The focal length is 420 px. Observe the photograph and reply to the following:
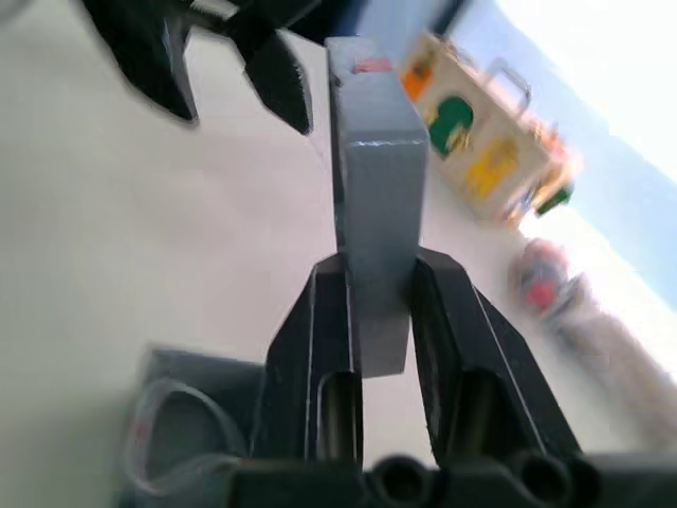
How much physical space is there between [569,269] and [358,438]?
19.97 inches

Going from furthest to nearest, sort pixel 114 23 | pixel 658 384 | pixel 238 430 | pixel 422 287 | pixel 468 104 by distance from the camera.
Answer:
pixel 468 104 → pixel 658 384 → pixel 238 430 → pixel 114 23 → pixel 422 287

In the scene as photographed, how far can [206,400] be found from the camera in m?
0.193

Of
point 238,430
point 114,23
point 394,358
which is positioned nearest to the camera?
point 394,358

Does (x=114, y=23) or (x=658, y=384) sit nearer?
(x=114, y=23)

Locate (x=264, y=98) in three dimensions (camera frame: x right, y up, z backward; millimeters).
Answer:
(-39, 83, -221)

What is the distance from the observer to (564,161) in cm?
53.4

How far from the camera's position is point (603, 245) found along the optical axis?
0.743m

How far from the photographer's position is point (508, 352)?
6.5 cm

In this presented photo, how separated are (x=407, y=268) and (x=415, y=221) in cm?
1.1

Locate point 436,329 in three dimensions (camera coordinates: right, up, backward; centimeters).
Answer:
(1.7, -1.3, -7.0)

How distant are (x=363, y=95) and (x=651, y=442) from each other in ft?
1.705

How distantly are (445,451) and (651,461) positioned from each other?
30mm

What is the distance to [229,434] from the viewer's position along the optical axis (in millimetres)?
192

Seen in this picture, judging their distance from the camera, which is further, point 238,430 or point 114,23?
point 238,430

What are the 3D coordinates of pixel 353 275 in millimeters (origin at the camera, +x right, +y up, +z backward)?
(3, -5, -86)

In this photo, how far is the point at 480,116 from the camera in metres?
0.581

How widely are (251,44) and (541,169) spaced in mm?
441

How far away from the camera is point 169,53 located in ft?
0.503

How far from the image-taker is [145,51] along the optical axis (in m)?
0.151

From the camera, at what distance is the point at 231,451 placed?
188mm
